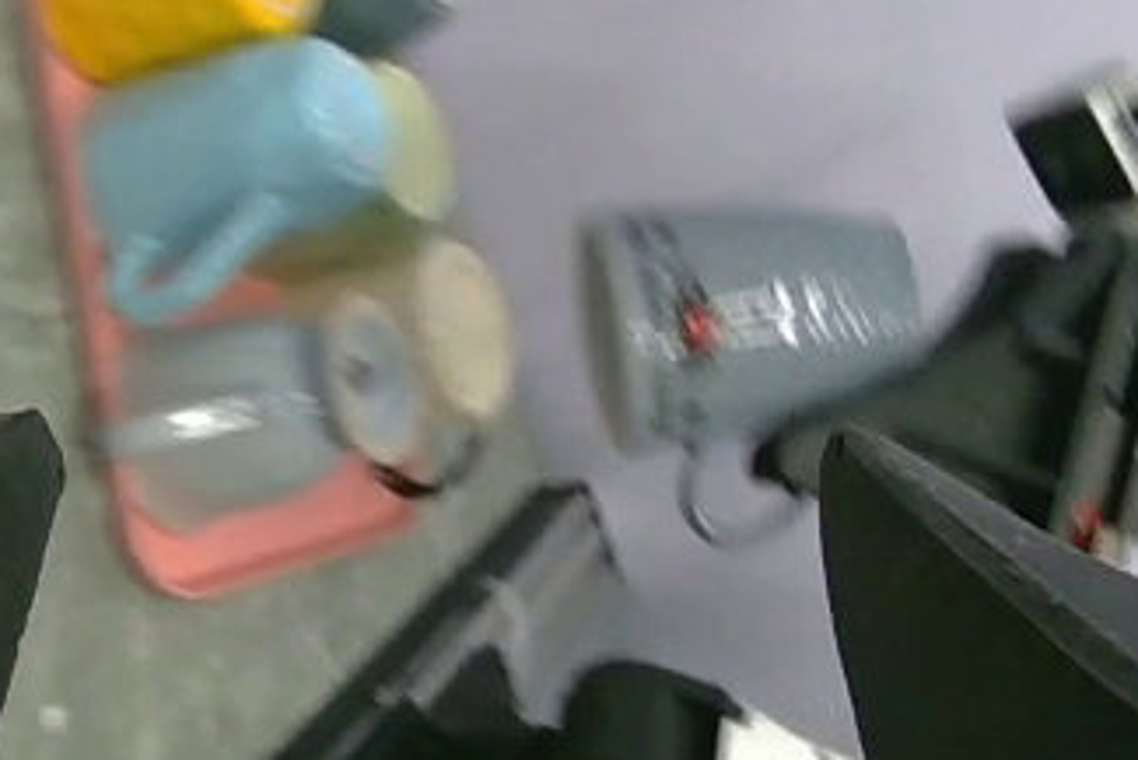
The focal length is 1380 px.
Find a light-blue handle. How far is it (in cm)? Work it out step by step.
Pixel: (148, 295)
Opposite edges: (110, 293), (291, 227)
Span in the image = sqrt((291 - 110)^2 + (293 - 227)^2) = 193 px
Actual span: about 7.3 cm
Distance from the camera = focal length * actual span / span in the image = 1380 * 7.3 / 193 = 52.2 cm
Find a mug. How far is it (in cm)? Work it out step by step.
Pixel: (733, 320)
Opposite edges: (593, 376), (880, 376)
Span in the image = 880 - 593 = 287 px
Actual span: about 8.3 cm
Distance from the camera = focal length * actual span / span in the image = 1380 * 8.3 / 287 = 39.9 cm
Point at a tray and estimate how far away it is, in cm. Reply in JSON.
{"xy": [341, 513], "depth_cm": 65.4}
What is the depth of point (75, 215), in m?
0.533
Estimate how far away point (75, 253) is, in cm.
53.1
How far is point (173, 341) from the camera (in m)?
0.528
